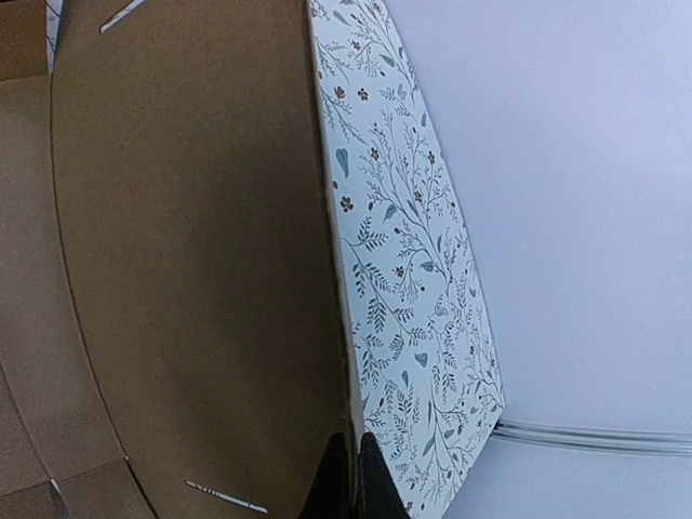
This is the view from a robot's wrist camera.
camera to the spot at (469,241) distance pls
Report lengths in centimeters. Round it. approximately 56 cm
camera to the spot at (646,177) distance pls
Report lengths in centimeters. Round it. approximately 35 cm
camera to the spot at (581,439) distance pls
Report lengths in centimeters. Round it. approximately 53 cm
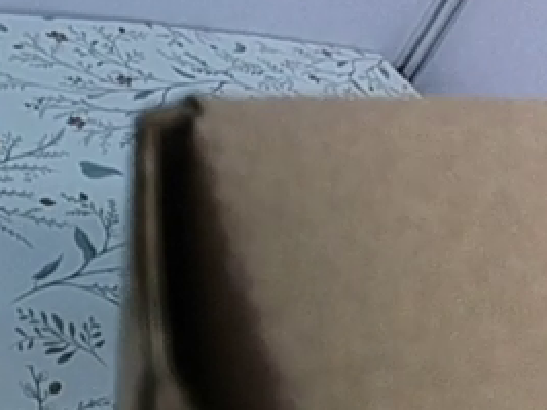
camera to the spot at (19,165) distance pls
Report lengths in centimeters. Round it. approximately 44 cm
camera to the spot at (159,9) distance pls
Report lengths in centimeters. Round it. approximately 69 cm
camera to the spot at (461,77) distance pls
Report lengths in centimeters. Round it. approximately 94 cm
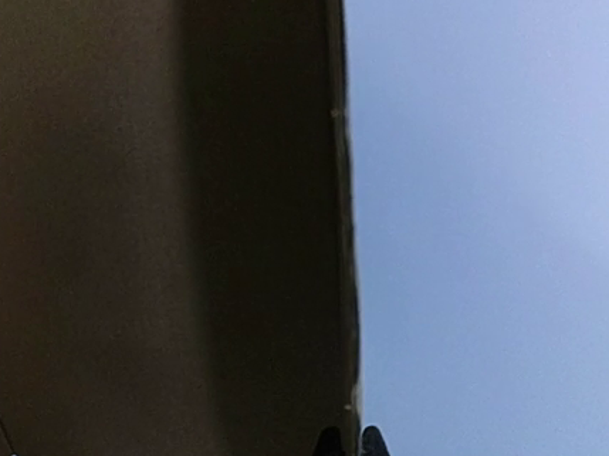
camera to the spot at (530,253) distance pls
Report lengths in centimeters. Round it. approximately 54 cm
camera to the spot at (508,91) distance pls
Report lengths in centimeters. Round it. approximately 51 cm
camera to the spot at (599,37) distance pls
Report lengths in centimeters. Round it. approximately 45 cm
